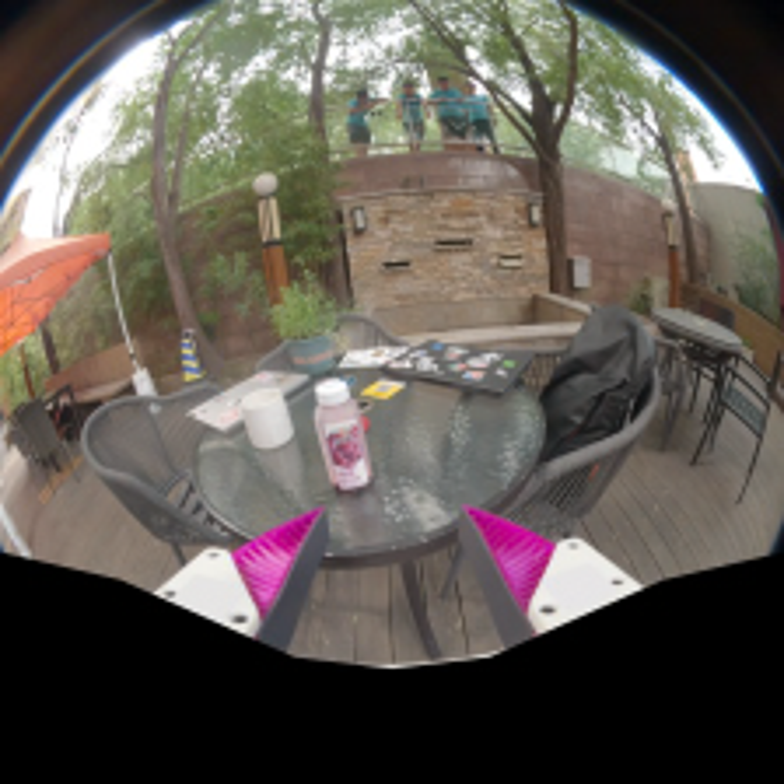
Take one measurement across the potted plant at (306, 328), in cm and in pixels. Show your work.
True span ≈ 18.0 cm
Edge pixels: (288, 339), (339, 309)
Apparent span = √((339 − 288)² + (339 − 309)²) = 59 px
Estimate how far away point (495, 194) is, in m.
3.027
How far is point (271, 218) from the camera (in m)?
2.366
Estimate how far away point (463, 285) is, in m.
3.462
